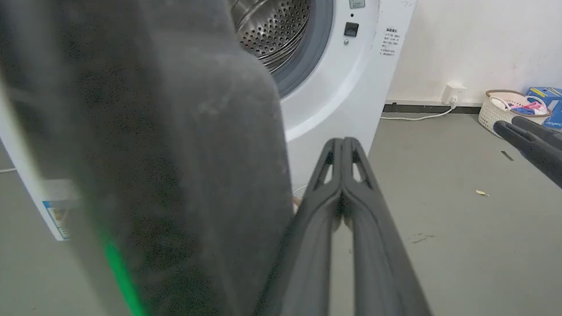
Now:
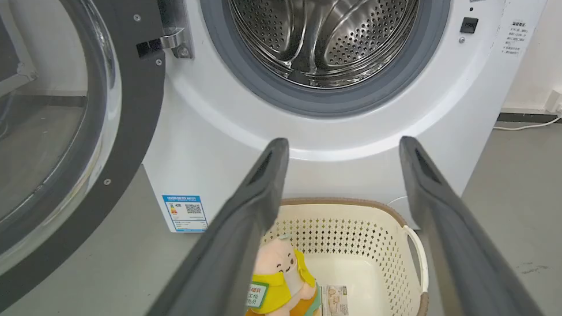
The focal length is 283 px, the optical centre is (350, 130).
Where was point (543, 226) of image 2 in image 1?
[433, 201]
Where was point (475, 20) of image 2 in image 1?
[356, 25]
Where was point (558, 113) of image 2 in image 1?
[451, 105]
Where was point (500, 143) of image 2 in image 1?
[401, 132]
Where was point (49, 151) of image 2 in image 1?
out of view
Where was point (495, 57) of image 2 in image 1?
[375, 58]
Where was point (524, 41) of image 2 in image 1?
[398, 45]
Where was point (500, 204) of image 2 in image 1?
[399, 185]
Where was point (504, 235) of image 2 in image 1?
[400, 212]
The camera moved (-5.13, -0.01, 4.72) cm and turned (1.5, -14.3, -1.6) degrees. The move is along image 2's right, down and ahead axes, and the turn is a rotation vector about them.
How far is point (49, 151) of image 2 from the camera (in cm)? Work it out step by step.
Same point in image 1: out of view, so can't triangulate
Depth by eye ≈ 27.4 cm
